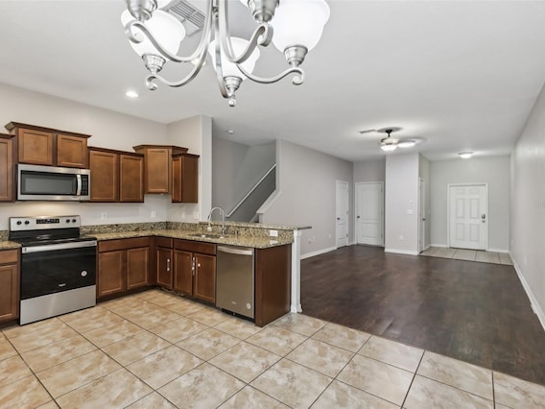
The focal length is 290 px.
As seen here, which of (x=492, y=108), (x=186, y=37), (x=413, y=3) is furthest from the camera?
(x=492, y=108)

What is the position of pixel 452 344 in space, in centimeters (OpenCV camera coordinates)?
(171, 133, 283)

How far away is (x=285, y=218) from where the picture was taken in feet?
20.6

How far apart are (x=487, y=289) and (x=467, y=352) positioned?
8.31 feet

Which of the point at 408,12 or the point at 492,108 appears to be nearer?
the point at 408,12

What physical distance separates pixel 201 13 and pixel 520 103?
4229 mm

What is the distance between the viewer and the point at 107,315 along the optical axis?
3306 mm

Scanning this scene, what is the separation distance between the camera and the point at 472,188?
846 centimetres

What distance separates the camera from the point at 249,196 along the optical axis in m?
6.98

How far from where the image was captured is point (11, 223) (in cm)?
320

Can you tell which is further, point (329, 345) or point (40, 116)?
point (40, 116)

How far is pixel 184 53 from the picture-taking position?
2606mm

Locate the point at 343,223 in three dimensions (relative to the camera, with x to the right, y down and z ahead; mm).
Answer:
(2155, 568, 8869)

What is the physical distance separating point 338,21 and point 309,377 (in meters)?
2.70

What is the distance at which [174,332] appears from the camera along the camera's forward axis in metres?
2.91

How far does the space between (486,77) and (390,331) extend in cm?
288

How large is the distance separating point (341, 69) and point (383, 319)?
2.78 metres

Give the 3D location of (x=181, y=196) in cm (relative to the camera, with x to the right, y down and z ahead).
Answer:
(-138, -12, 435)

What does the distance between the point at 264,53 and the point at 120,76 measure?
5.45ft

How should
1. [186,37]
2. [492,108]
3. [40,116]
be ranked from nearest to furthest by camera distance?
[186,37], [40,116], [492,108]

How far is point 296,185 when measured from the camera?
259 inches

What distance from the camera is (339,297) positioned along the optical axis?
412cm

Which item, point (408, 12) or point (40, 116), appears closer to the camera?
point (408, 12)
